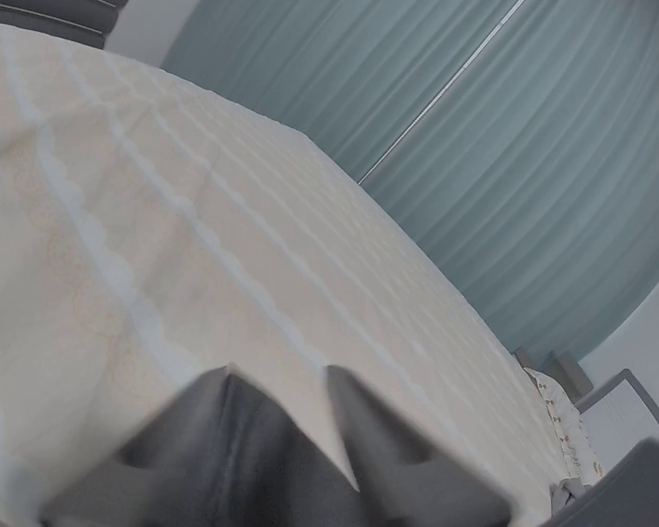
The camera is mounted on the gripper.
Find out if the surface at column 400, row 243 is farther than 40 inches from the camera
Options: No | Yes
No

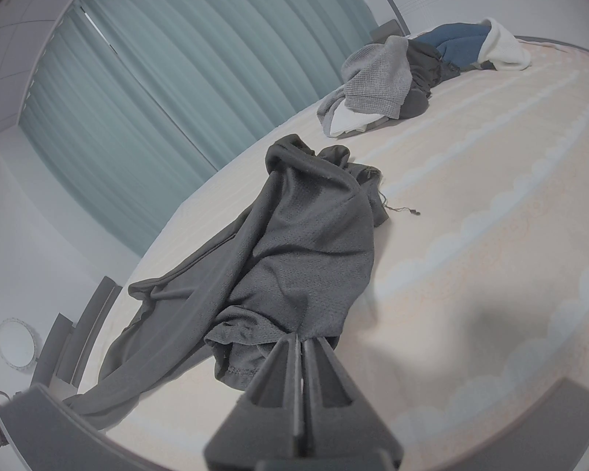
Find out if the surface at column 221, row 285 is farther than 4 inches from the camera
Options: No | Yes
Yes

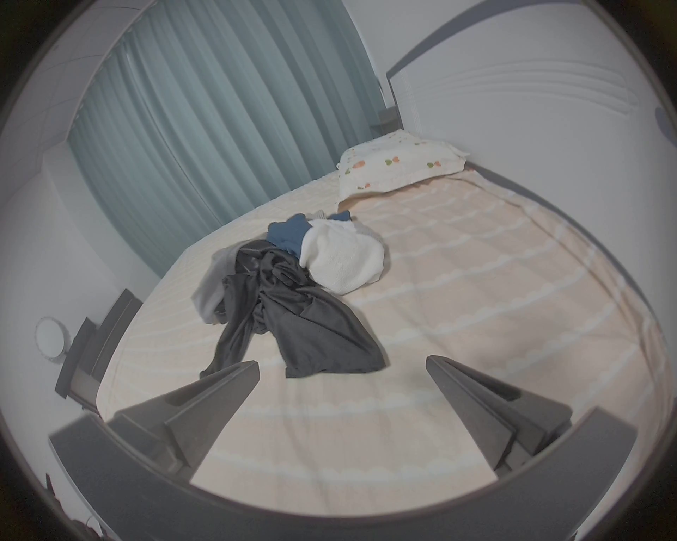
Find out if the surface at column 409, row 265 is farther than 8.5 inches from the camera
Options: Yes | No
Yes

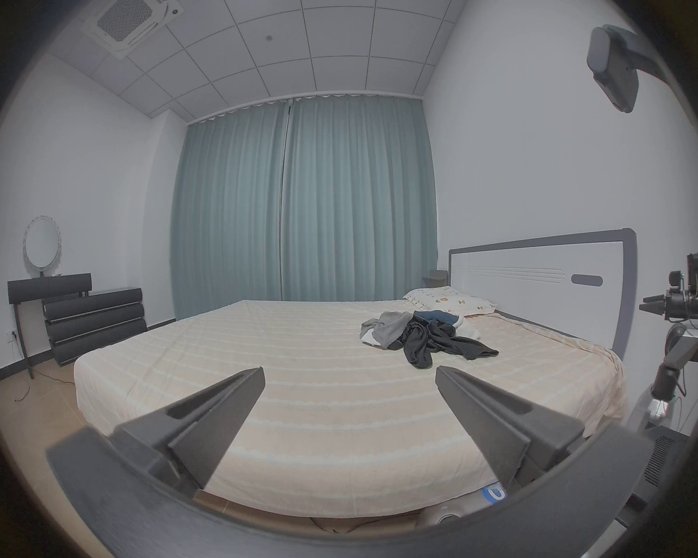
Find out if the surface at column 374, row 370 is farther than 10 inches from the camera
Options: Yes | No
Yes

